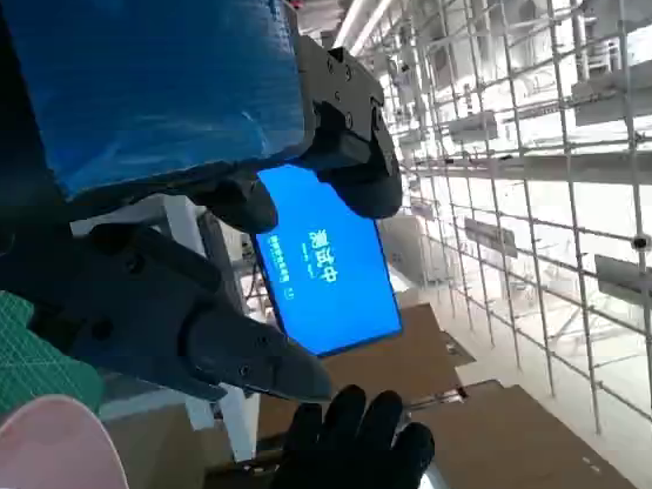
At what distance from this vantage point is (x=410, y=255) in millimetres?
6140

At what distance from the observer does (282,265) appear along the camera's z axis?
4.130ft

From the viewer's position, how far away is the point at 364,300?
130.9 centimetres

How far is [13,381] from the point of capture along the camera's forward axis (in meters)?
0.386

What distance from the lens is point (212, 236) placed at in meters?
1.155

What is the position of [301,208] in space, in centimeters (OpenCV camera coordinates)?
(-6.7, -9.7, 124.8)

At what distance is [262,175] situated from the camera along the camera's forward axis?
47.97 inches

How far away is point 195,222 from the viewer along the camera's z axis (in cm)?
104.5

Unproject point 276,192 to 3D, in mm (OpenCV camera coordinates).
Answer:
(-132, -139, 1229)

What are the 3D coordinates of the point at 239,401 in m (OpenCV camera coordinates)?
(-0.213, 0.384, 1.119)

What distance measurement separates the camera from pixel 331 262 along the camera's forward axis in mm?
1282

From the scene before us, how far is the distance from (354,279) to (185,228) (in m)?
0.505

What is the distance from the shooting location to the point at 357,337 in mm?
1314
